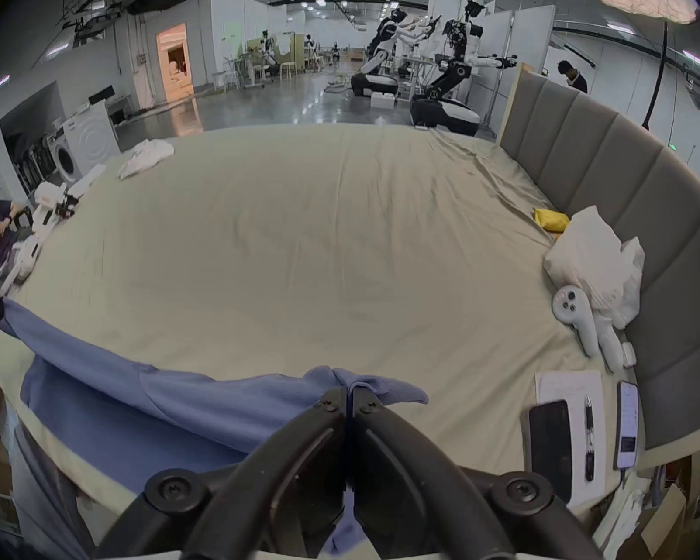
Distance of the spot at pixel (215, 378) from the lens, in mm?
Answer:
252 millimeters
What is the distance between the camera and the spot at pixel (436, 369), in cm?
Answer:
27.4 centimeters
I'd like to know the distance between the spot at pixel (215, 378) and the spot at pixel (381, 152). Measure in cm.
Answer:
65.0 centimeters
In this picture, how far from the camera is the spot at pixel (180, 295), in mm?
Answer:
318 millimeters
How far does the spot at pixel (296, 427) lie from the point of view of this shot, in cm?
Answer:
7.2 centimeters
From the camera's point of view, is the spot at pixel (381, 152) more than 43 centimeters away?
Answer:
Yes
